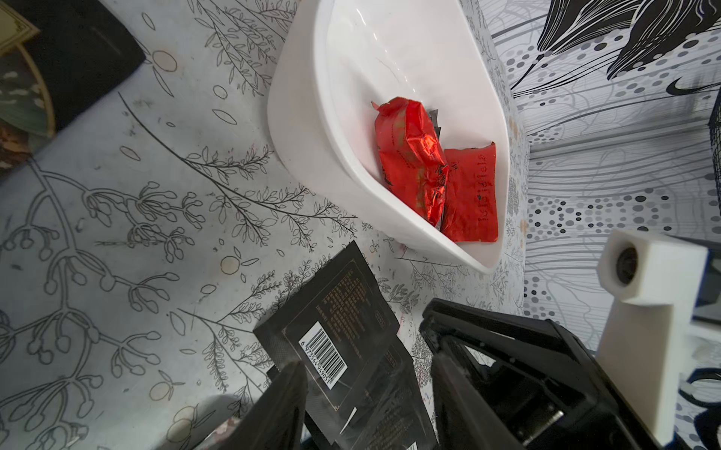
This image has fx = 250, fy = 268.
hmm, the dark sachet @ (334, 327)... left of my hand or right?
Left.
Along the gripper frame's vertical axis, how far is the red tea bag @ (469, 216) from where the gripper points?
Down 0.023 meters.
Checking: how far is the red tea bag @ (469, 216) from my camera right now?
0.265 meters.
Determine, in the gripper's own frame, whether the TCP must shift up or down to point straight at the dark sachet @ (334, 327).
Down.
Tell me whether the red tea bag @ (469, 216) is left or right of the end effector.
Right.
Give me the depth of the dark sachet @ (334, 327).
0.164 meters.
